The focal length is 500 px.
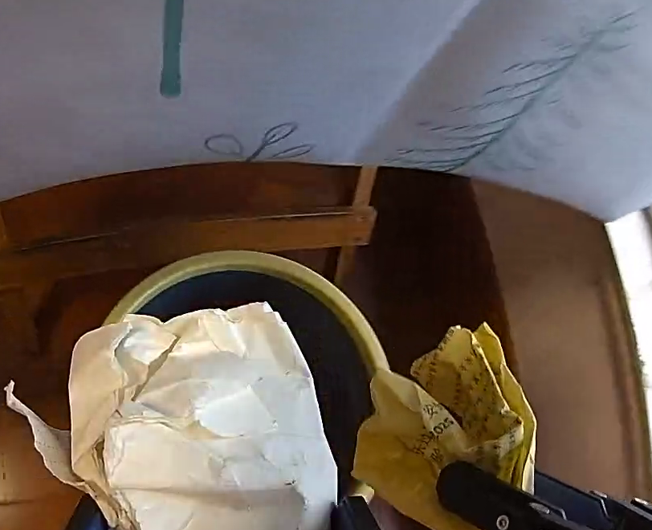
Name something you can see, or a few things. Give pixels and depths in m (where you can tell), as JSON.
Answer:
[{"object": "bin", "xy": [226, 267]}, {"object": "crumpled white paper", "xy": [213, 456], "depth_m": 0.098}, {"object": "yellow paper", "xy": [450, 424]}]

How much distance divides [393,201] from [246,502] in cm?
84.0

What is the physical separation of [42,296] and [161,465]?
0.647 meters

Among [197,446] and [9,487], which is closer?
[197,446]

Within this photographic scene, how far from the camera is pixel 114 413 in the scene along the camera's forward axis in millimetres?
99

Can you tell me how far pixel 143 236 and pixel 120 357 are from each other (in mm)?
420

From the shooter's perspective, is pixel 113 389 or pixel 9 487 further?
pixel 9 487

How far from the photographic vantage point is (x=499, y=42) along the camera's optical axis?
0.117 m

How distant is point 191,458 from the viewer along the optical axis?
96 mm

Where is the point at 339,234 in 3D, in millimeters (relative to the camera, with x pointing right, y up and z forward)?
(17, 39, 617)

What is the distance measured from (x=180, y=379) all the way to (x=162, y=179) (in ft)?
2.241

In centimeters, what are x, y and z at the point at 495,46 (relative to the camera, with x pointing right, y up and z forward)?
(4.7, 6.0, 11.9)

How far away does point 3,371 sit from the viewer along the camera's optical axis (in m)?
0.568

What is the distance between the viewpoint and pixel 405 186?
3.057ft

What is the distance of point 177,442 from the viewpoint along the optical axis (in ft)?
0.317

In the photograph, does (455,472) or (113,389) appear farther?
(455,472)

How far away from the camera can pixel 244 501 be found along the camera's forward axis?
96 mm

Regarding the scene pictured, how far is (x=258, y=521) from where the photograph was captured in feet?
0.316
